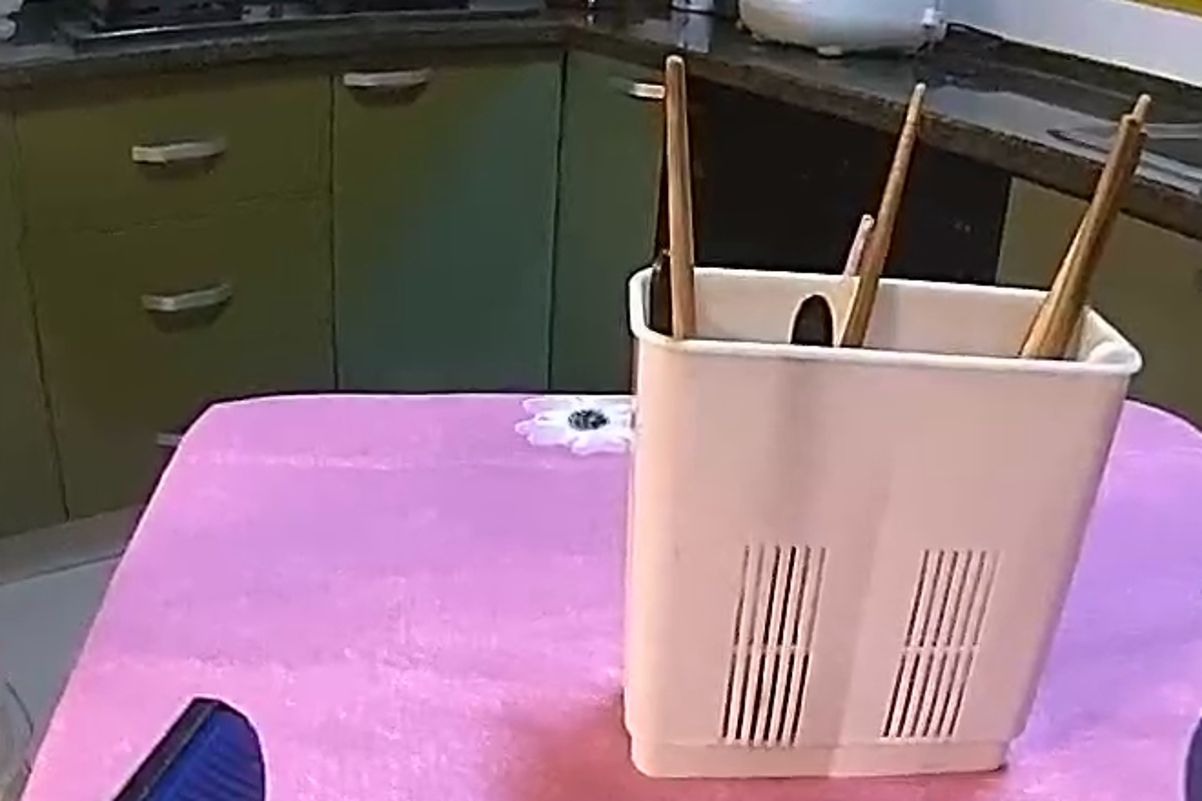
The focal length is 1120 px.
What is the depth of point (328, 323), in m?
1.662
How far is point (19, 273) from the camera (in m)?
1.314
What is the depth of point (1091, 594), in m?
0.477
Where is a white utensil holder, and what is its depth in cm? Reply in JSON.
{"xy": [858, 534], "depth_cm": 31.5}
